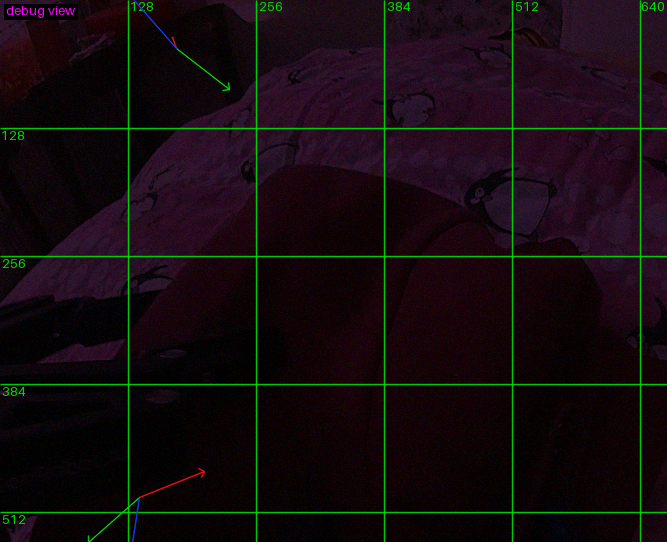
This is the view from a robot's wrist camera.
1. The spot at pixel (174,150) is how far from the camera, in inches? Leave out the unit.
20.1
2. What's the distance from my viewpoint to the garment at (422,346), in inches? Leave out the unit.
4.6
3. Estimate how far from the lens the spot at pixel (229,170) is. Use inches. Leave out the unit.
15.0
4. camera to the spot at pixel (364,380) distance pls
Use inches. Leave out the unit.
4.8
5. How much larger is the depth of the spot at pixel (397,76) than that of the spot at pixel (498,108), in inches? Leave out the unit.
3.1
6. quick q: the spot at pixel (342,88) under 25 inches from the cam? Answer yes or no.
Yes.
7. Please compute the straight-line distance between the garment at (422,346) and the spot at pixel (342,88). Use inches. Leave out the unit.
11.9
